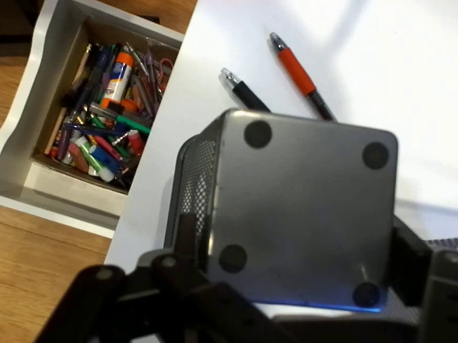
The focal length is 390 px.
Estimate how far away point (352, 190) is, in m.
0.137
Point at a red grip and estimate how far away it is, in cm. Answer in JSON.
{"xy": [297, 72], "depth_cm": 29.9}
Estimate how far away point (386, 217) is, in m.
0.139
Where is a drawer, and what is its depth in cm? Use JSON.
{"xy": [20, 184], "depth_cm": 62.8}
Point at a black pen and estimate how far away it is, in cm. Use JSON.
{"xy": [243, 92], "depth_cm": 29.2}
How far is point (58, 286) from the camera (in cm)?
103.3
